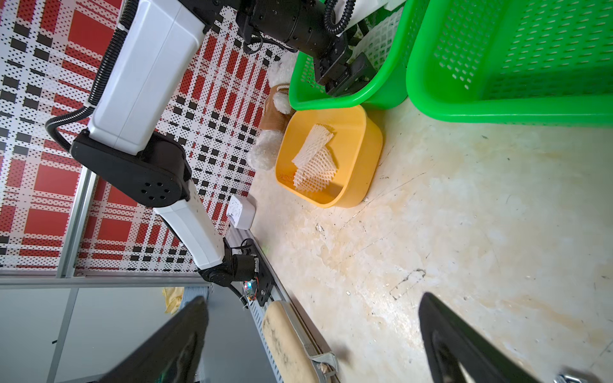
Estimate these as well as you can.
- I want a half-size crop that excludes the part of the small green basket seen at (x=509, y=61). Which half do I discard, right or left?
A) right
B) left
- A
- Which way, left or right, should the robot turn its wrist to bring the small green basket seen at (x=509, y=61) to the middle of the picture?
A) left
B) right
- B
